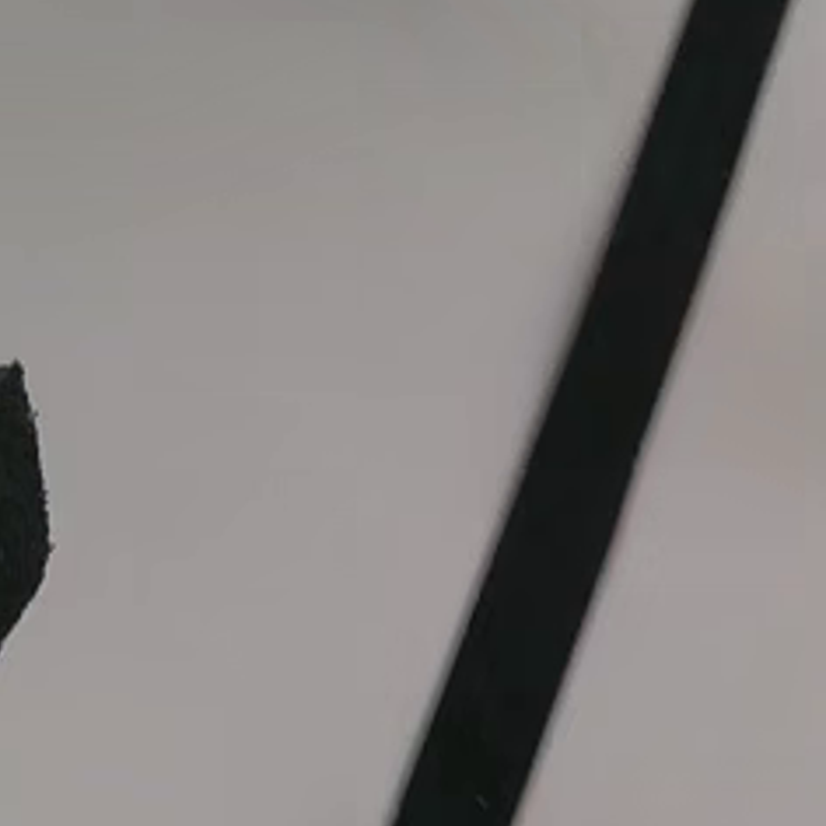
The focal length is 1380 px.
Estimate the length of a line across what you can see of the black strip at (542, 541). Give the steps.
Real size ≈ 2.2 cm
Edges: (501, 527), (600, 562)
Size in pixels = √((600 - 501)² + (562 - 527)²) = 105 px
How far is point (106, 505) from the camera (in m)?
0.281
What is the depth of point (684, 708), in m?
0.290
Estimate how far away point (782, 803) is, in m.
0.289
